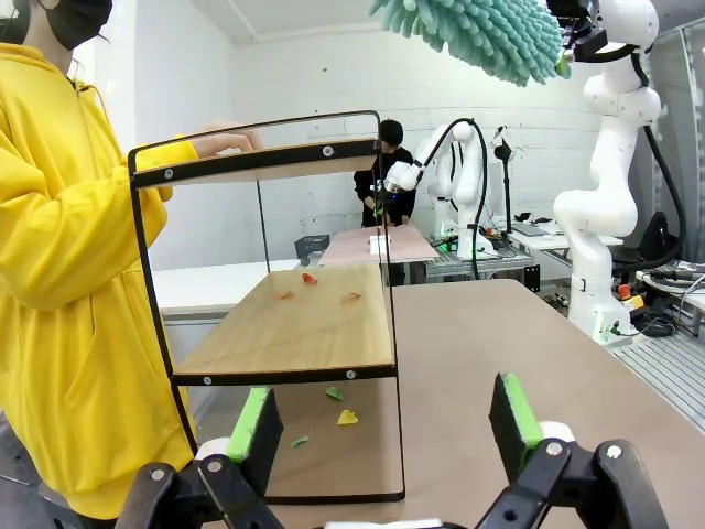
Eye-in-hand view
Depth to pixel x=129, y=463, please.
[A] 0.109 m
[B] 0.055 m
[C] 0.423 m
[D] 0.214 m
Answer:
C
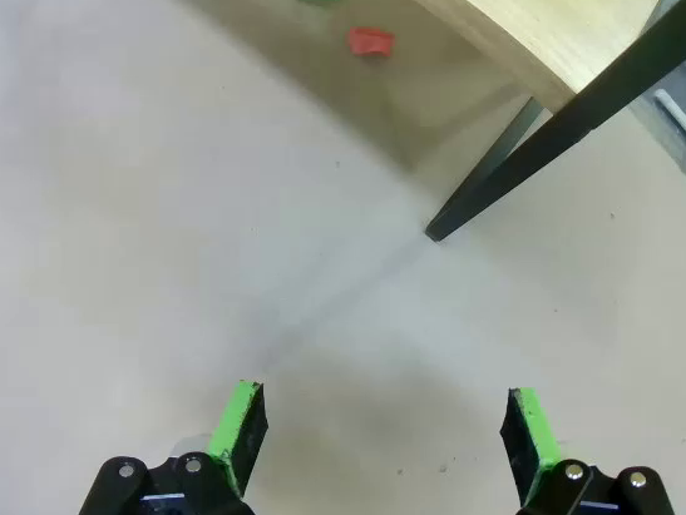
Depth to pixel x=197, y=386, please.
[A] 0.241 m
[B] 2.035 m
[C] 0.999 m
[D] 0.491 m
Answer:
A
